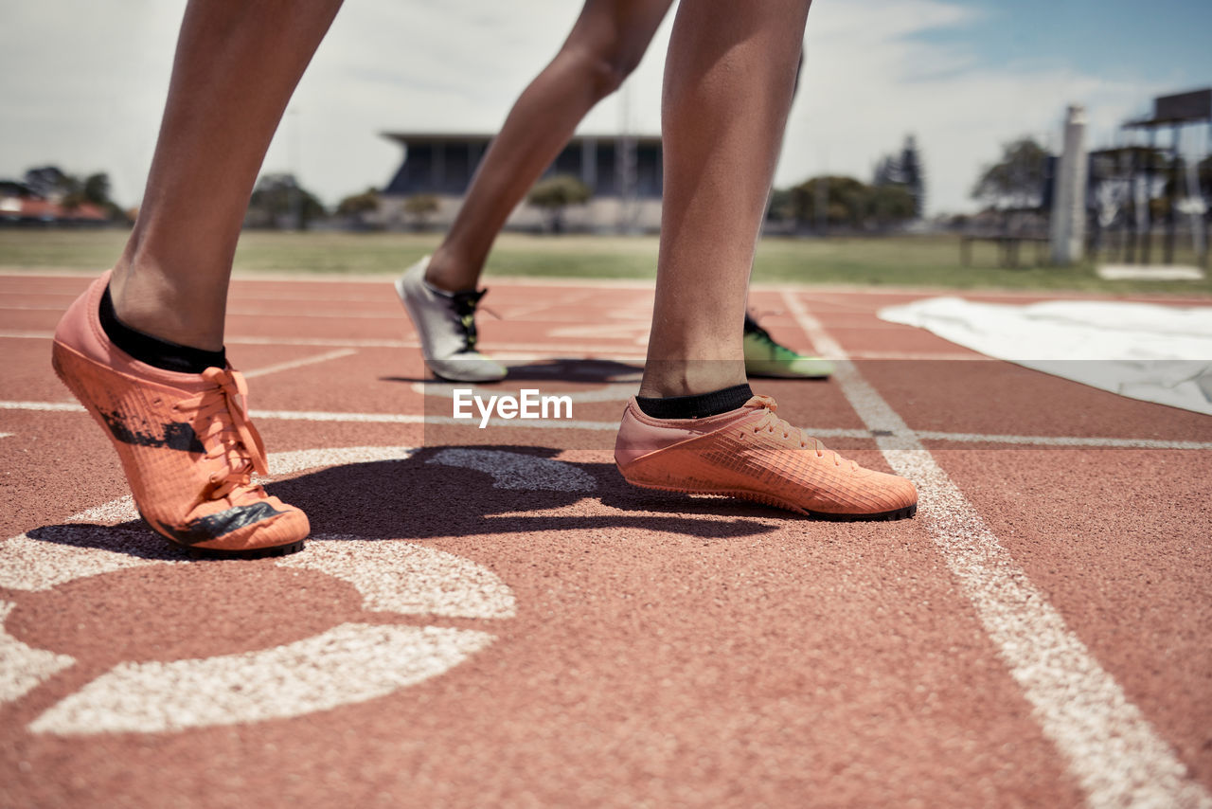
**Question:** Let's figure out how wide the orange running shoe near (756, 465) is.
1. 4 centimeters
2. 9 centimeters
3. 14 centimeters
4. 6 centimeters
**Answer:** 2.

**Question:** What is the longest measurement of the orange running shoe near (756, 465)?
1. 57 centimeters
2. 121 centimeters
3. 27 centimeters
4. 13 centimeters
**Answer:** 3.

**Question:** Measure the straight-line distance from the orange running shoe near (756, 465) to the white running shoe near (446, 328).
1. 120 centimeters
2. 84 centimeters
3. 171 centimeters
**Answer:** 2.

